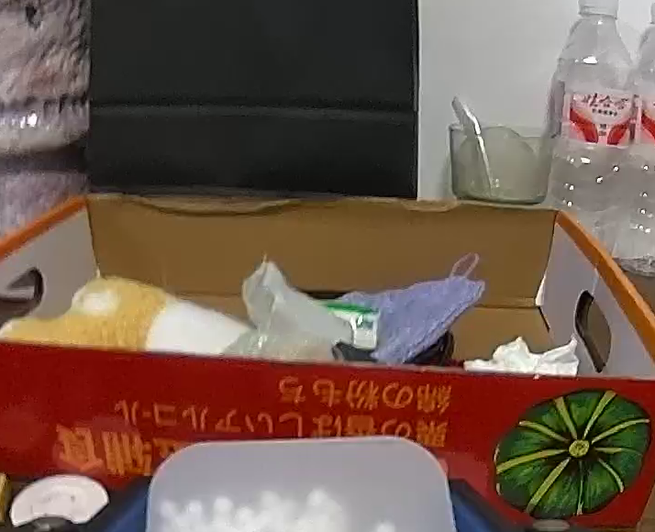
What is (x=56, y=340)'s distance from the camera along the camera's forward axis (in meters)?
0.290

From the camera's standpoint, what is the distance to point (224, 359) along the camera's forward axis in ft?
0.765

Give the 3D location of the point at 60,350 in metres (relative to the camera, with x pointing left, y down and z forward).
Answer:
(0.100, 0.031, 0.240)

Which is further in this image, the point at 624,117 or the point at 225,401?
the point at 624,117

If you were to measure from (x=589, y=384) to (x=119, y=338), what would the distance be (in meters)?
0.204

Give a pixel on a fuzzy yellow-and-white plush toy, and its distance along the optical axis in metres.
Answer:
(125, 316), 0.312 metres

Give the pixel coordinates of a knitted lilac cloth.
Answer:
(423,303)

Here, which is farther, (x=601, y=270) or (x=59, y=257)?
(x=59, y=257)

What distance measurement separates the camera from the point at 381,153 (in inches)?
19.10

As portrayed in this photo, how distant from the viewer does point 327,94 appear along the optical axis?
1.586 feet

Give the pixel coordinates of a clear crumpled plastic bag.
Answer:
(285, 307)

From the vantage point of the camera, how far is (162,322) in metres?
0.315

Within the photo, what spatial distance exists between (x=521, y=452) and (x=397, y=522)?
0.141 meters

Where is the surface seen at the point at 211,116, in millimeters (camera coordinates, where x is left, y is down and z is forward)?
(87, -114, 507)

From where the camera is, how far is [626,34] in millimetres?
529

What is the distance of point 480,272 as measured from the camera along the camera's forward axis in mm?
453

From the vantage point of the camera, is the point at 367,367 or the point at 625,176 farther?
the point at 625,176

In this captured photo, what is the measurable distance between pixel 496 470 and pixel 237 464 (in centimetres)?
15.2

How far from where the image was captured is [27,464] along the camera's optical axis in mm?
266

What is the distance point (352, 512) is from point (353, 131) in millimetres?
401
